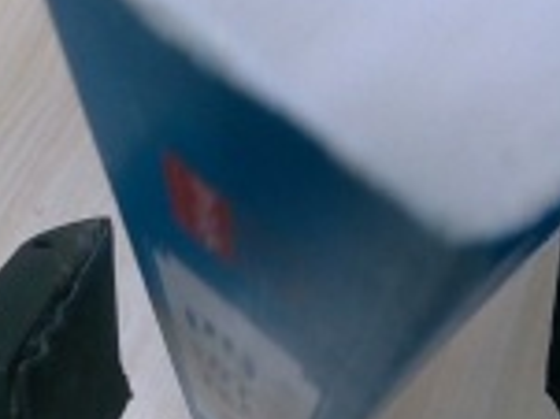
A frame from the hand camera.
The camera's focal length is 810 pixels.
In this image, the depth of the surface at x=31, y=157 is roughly 30 cm.
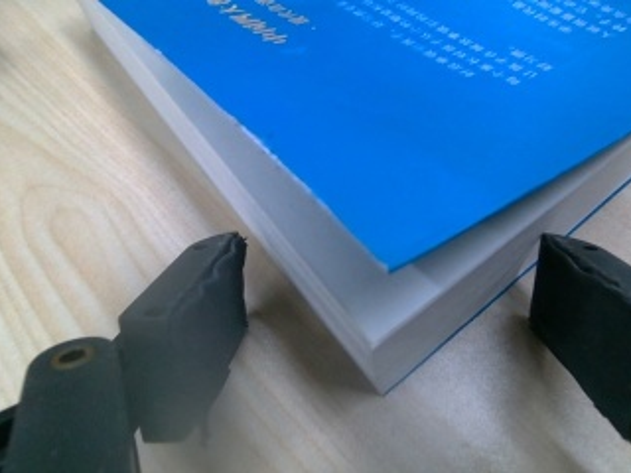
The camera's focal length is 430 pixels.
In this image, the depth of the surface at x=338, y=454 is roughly 9 cm.
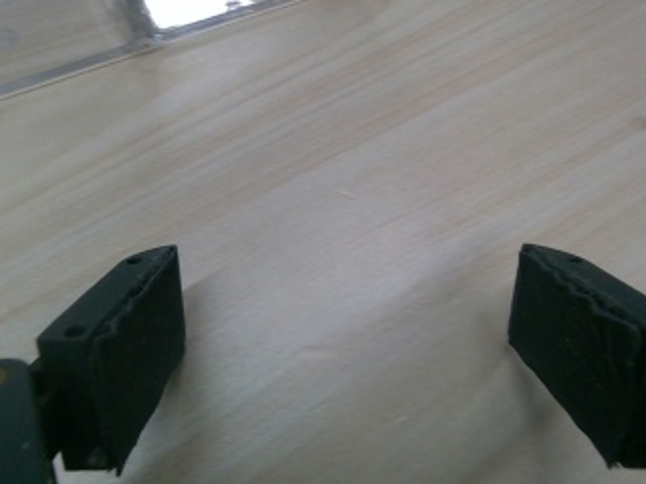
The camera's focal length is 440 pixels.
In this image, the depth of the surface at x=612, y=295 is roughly 7 cm.
